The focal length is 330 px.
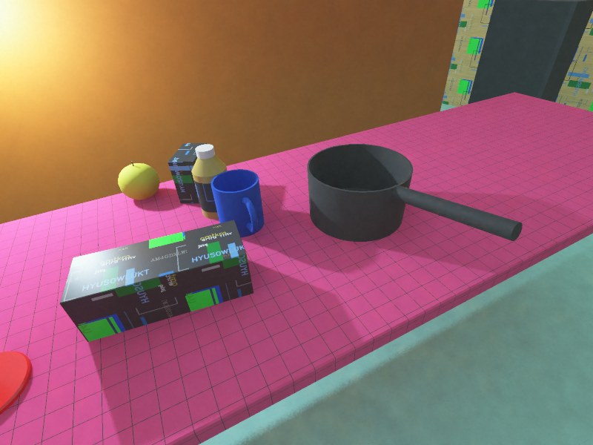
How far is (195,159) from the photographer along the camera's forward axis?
596 millimetres

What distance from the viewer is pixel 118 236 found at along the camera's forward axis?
571 millimetres

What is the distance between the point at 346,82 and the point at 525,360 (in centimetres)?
105.2

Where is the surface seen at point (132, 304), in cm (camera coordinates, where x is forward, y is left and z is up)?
(39.4, 19.7, -9.8)

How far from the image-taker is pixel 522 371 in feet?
3.198

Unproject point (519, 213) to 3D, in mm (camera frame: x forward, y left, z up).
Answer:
(572, -387, 16)

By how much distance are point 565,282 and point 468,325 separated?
46.6 centimetres

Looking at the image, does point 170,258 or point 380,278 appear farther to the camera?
point 380,278

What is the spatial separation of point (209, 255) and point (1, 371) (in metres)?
0.259

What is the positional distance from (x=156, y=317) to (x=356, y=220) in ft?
1.016

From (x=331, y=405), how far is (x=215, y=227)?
2.365 ft

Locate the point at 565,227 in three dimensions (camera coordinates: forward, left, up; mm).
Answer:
(536, -437, -8)

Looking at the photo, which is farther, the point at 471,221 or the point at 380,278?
the point at 380,278

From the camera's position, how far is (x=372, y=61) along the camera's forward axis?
113.8 centimetres

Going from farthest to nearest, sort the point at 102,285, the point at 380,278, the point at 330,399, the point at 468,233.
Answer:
the point at 330,399, the point at 468,233, the point at 380,278, the point at 102,285

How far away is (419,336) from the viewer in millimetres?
1085

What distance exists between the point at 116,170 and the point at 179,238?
0.642 metres

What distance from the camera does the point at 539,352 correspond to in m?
1.020

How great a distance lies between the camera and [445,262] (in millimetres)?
484

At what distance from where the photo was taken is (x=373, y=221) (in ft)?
1.660

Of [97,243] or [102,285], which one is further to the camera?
[97,243]

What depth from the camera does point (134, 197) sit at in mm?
640

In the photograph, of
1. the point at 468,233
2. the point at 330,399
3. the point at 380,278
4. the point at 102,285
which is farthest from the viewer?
the point at 330,399
